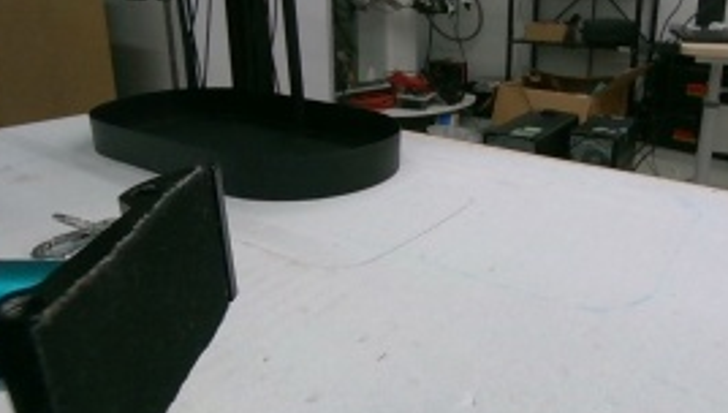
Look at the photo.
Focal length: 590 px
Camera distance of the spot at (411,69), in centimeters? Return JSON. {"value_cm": 324.2}
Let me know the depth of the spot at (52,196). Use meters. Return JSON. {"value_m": 0.421}
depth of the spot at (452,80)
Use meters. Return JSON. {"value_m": 3.209}
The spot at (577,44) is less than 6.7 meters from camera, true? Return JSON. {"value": true}
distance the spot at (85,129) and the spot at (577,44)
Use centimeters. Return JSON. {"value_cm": 278.0}
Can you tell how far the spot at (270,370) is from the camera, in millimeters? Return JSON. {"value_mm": 234}
